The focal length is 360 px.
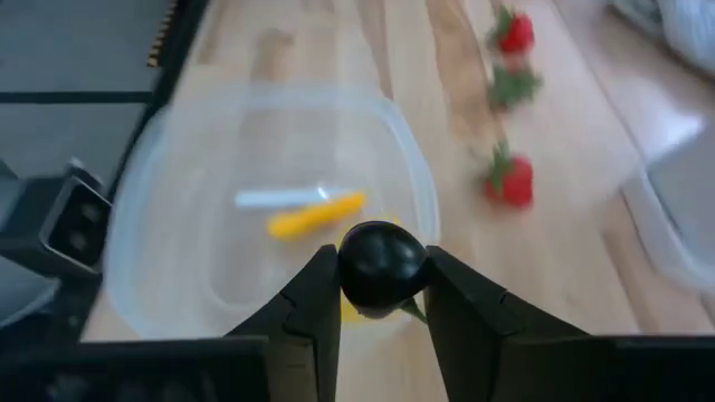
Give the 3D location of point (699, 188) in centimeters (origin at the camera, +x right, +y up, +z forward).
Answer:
(18.8, 0.7, 19.8)

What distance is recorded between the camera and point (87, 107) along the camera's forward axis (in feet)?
4.635

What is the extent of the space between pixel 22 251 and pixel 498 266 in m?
0.259

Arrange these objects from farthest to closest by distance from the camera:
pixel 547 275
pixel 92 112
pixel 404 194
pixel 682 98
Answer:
pixel 92 112, pixel 682 98, pixel 404 194, pixel 547 275

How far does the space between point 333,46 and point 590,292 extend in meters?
0.288

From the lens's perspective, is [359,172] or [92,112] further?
[92,112]

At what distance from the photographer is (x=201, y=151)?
0.268 meters

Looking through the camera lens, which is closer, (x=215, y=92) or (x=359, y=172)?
(x=359, y=172)

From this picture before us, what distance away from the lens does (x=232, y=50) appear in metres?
0.341

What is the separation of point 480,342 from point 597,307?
190 millimetres

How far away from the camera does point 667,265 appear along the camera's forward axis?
21.8cm

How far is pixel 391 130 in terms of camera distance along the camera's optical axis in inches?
11.32

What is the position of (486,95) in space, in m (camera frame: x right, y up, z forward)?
(0.110, 0.090, 0.309)

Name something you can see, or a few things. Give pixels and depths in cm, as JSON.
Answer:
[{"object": "dark purple berry", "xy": [382, 266], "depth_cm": 9.4}]

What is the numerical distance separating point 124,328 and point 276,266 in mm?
91

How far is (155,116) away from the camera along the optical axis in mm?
289

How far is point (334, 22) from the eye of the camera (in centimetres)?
36.5

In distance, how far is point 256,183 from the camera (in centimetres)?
25.4
